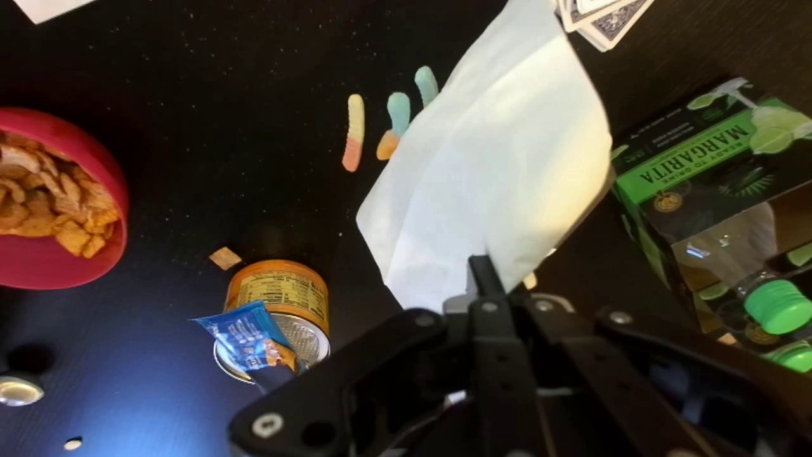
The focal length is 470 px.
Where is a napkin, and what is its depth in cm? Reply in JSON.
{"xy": [495, 159], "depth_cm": 16.3}
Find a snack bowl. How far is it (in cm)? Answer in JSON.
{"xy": [44, 270], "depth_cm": 31.2}
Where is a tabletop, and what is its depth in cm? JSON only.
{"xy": [145, 381], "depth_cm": 45.5}
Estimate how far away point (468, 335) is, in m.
0.115
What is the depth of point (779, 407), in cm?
9.1
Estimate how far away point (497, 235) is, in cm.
16.2
